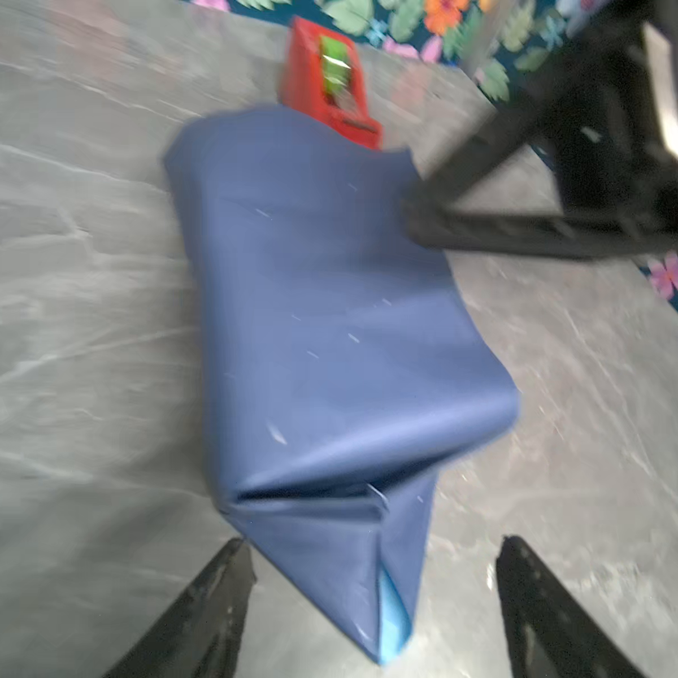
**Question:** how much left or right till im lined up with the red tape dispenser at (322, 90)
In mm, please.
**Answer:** 43 mm to the left, approximately.

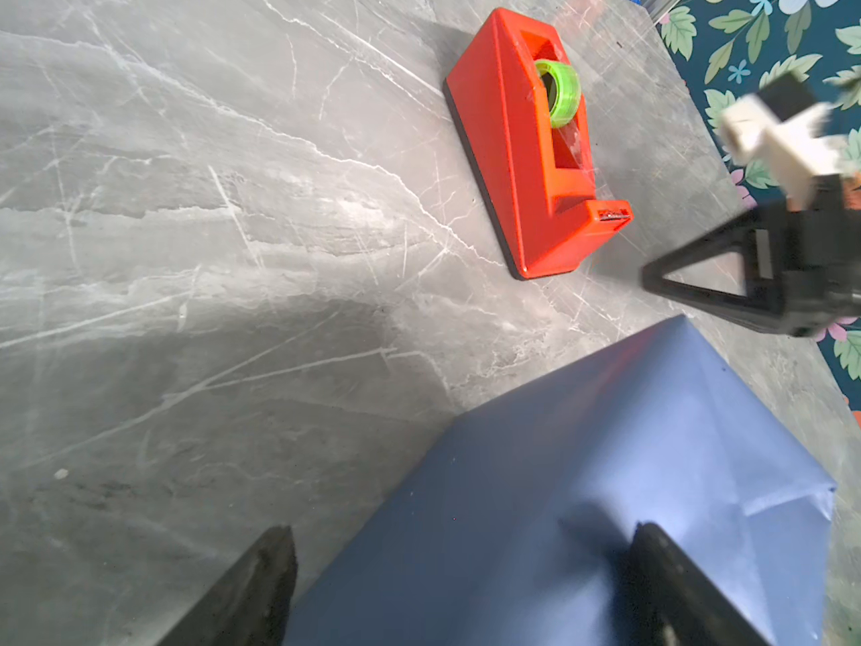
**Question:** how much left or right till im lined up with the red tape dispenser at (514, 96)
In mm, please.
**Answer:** 36 mm to the right, approximately.

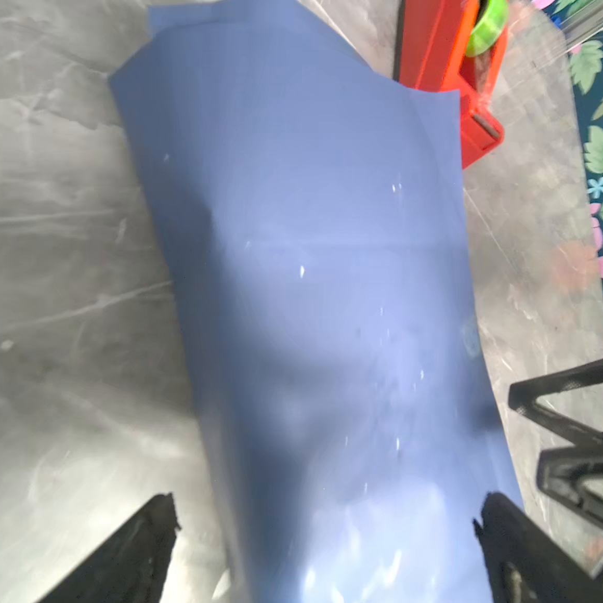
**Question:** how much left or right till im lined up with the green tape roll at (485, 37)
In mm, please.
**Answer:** 117 mm to the right, approximately.

